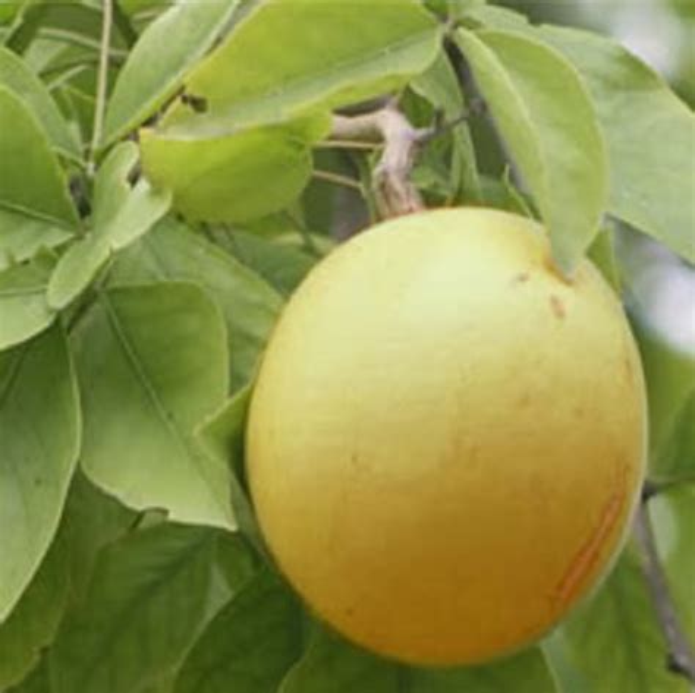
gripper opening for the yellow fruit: 0.078 m.
